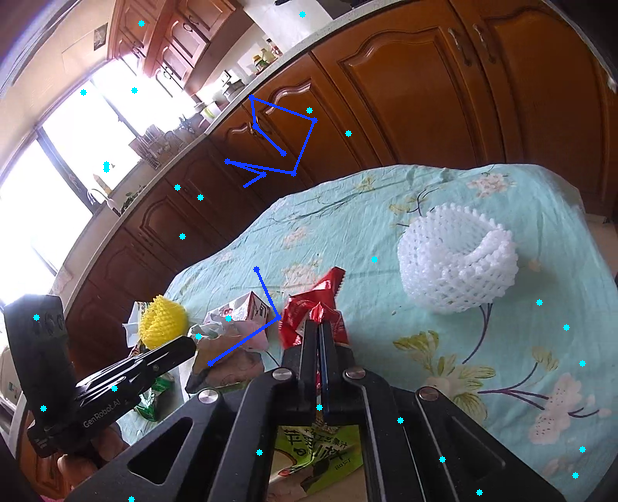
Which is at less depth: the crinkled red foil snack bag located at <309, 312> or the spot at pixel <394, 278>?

Between the crinkled red foil snack bag located at <309, 312> and the spot at pixel <394, 278>, the one closer to the camera is the crinkled red foil snack bag located at <309, 312>.

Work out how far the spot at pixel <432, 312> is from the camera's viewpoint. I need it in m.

From the lens, the spot at pixel <432, 312> is about 0.156 metres away.

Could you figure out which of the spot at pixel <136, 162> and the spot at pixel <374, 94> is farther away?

Of the spot at pixel <136, 162> and the spot at pixel <374, 94>, the one with the larger depth is the spot at pixel <136, 162>.

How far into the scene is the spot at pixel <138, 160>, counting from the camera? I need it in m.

The distance between the lens and the spot at pixel <138, 160> is 1.216 metres.

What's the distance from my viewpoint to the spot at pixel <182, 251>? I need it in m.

Seen from the camera, the spot at pixel <182, 251> lies at a depth of 1.205 metres.

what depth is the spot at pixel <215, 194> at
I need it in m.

The depth of the spot at pixel <215, 194> is 1.279 metres.

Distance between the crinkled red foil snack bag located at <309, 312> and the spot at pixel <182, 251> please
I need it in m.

As the crow flies, the crinkled red foil snack bag located at <309, 312> to the spot at pixel <182, 251> is 1.296 metres.

